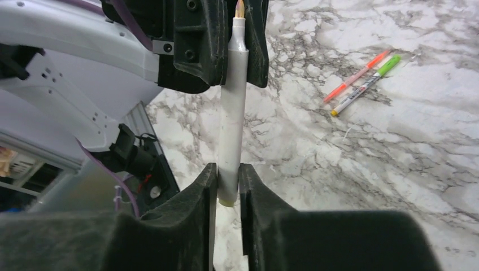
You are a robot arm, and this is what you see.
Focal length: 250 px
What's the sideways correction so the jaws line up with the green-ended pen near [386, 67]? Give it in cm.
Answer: right 24.8 cm
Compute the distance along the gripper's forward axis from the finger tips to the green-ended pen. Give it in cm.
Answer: 25.8 cm
